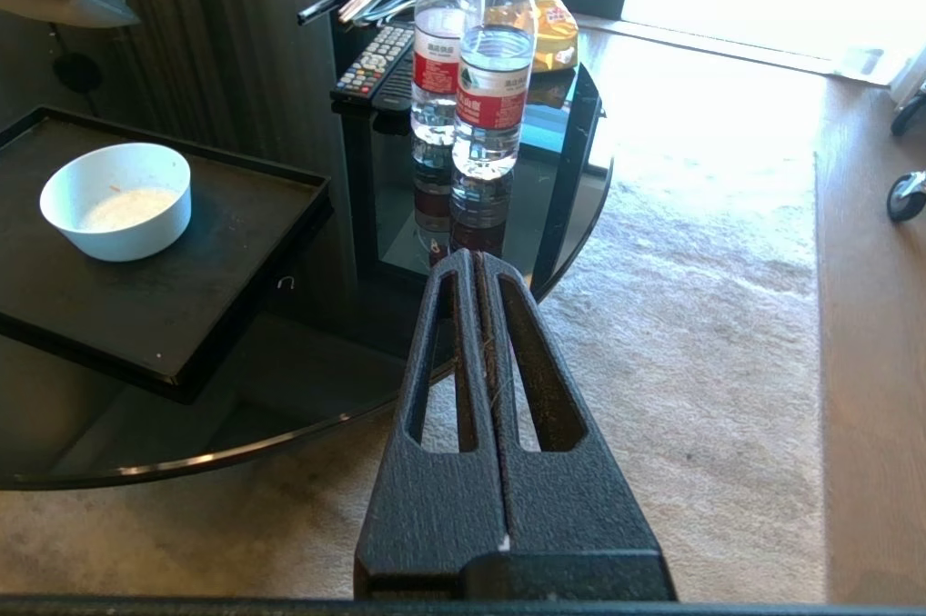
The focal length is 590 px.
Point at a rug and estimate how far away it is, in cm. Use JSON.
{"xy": [682, 303], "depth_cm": 105.5}
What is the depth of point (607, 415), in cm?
89.8
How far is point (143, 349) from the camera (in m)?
0.43
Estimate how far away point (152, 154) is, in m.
0.54
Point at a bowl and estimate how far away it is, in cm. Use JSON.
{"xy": [116, 196], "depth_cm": 54.4}
